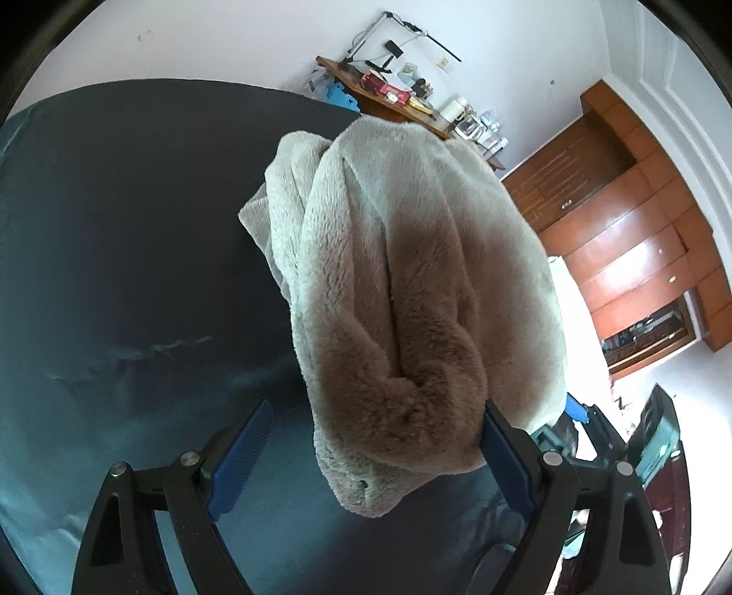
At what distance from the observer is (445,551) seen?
0.176 meters

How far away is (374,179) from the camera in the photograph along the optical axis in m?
0.100

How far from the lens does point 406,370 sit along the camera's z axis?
0.095 m

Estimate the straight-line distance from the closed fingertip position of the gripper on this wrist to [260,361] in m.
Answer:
0.073

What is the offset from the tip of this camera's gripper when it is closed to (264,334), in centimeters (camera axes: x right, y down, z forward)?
(-6.6, -2.7, 3.6)

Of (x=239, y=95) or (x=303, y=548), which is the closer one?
(x=303, y=548)

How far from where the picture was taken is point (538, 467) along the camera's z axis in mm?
63

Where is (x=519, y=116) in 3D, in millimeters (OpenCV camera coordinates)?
(1482, -2042, 1953)

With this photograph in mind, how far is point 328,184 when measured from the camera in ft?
0.318

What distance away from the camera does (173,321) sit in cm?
13.1

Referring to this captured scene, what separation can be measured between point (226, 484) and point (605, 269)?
3.050 m

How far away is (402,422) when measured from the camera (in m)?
0.085

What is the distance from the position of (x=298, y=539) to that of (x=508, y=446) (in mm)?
139

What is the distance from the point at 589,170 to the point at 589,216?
23.71 inches

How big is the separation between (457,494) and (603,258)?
2927 mm

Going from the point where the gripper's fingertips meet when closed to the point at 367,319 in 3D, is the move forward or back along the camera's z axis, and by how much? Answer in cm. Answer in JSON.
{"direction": "back", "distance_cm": 3.4}

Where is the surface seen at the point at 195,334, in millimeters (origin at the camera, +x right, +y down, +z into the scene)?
(-100, 7, 139)

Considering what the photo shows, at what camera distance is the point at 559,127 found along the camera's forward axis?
2.138 m

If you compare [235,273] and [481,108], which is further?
[481,108]

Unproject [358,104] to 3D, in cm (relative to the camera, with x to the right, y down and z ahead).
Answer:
(-6.1, -106.8, 108.1)

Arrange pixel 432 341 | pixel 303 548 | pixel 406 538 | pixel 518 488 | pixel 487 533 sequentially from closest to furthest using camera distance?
pixel 518 488
pixel 432 341
pixel 303 548
pixel 406 538
pixel 487 533

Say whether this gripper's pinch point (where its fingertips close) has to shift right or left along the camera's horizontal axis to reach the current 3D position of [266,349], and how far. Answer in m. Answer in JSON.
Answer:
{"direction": "left", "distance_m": 0.064}

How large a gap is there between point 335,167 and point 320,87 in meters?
1.476

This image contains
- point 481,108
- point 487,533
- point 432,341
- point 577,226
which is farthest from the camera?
point 577,226

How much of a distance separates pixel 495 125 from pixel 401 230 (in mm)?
2769

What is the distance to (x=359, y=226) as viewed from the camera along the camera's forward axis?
9.9 cm

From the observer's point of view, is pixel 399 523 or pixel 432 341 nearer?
pixel 432 341
